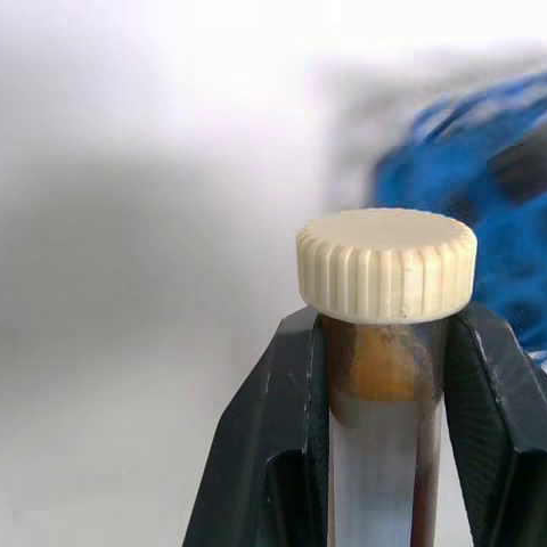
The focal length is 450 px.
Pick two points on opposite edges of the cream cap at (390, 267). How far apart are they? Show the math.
Physical size: about 3.1 cm
Endpoints: (298, 267), (474, 267)
Size in pixels = 474 - 298 = 176 px
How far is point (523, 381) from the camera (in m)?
0.067
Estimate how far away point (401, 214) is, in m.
0.092
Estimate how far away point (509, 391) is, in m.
0.065
